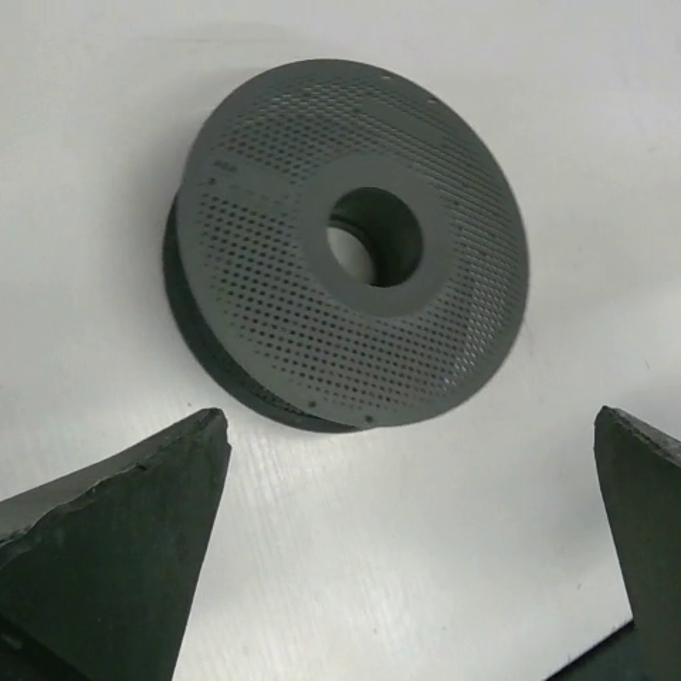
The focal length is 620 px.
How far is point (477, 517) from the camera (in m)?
0.398
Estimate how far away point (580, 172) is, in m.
0.500
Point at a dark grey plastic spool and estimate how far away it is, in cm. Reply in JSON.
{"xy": [331, 148], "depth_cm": 31.6}
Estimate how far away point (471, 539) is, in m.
0.393
